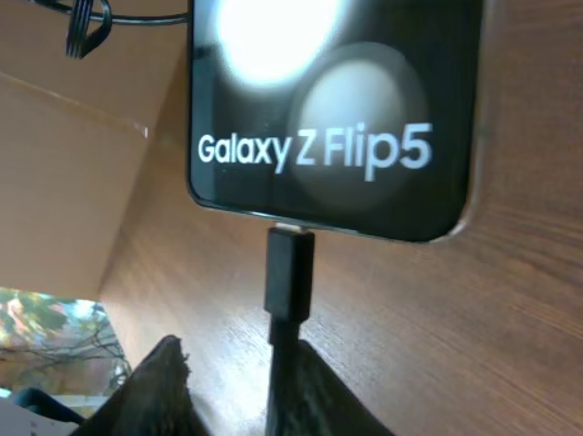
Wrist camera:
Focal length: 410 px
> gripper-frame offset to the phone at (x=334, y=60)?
1.7 centimetres right, 6.4 centimetres up, 0.5 centimetres forward
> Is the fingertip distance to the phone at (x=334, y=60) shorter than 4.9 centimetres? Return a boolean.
False
